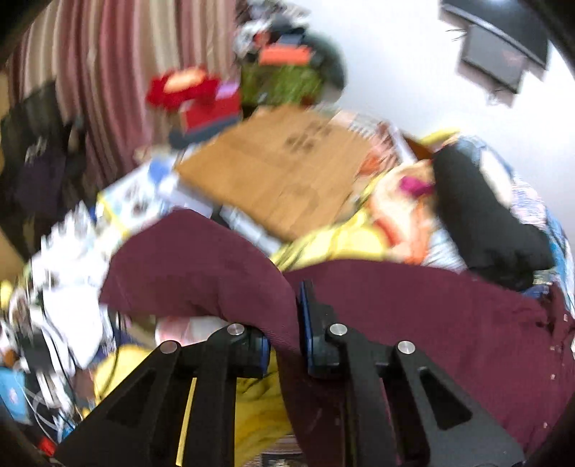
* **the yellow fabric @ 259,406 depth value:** 15.1 centimeters
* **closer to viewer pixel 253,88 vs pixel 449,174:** Pixel 449,174
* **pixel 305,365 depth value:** 7.4 centimeters
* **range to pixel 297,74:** 104.9 centimeters
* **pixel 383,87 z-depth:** 109.5 centimeters
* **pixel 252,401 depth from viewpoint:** 15.6 centimeters
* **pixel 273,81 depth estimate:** 107.3 centimeters
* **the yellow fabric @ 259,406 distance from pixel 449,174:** 38.3 centimeters
